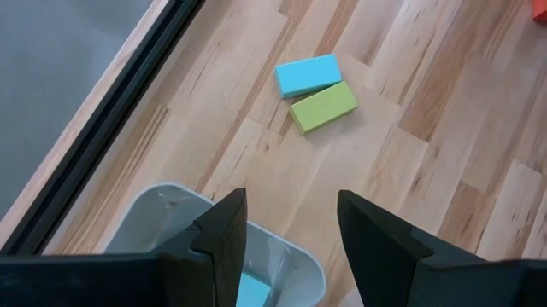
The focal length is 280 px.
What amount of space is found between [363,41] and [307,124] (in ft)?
0.387

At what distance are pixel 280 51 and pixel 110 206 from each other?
223 mm

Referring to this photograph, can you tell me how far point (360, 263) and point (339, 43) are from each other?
262mm

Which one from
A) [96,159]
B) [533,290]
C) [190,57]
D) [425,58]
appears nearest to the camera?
[533,290]

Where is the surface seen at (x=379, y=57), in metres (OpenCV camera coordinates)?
(0.112, -0.105, 0.295)

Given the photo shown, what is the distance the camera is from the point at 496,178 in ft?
0.940

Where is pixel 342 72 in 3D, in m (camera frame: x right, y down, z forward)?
(0.070, -0.088, 0.289)

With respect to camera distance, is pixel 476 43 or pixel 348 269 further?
pixel 476 43

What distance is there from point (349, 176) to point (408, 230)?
0.206 metres

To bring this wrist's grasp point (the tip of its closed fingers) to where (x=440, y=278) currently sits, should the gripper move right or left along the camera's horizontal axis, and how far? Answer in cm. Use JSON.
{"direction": "right", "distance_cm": 2.1}

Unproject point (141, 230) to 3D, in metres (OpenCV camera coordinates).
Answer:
(-0.101, 0.057, 0.208)

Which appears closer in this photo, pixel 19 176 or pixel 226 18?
pixel 226 18

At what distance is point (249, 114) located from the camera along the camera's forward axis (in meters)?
0.275

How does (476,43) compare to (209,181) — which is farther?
(476,43)

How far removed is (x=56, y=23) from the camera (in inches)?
44.96

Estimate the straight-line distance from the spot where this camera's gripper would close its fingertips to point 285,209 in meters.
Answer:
0.159

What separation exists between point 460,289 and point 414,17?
337 mm

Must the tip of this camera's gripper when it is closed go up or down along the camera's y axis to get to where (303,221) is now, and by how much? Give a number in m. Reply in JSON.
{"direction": "down", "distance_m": 0.044}

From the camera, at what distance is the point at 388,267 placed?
0.069 m

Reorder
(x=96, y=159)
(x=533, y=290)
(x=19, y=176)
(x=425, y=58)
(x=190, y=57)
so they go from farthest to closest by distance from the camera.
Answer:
(x=19, y=176)
(x=425, y=58)
(x=190, y=57)
(x=96, y=159)
(x=533, y=290)

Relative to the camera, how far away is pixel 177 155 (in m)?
0.264

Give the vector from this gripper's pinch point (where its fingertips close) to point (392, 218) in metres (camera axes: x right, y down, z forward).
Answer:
(0.024, -0.001, -0.030)

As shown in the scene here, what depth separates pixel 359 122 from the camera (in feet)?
0.928

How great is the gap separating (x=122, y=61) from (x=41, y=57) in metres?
1.222

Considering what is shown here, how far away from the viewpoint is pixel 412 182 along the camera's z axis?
279 millimetres

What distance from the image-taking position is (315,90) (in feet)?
0.906

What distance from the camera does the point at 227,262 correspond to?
0.076 m
